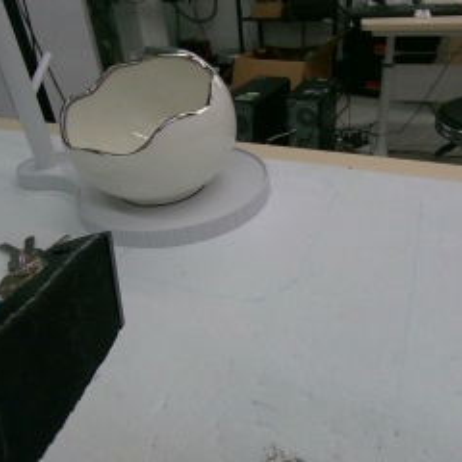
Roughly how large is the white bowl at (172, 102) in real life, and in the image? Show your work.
Physical size ≈ 12.3 cm
Opposite edges: (88, 179), (220, 79)
Apparent size = √((220 - 88)² + (179 - 79)²) = 166 px
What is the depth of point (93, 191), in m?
0.361
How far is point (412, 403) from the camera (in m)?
0.198
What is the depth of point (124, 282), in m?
0.280
